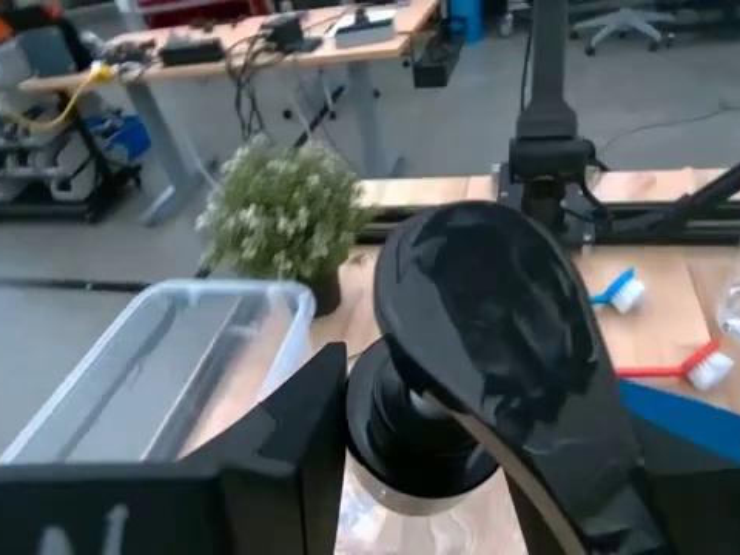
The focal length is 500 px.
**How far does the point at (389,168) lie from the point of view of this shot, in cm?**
approximately 270.8 cm

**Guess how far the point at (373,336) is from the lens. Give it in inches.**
approximately 23.5 in

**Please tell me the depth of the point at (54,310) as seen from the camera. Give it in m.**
approximately 2.282 m

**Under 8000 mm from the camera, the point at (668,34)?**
yes

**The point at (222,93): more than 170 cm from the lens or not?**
yes

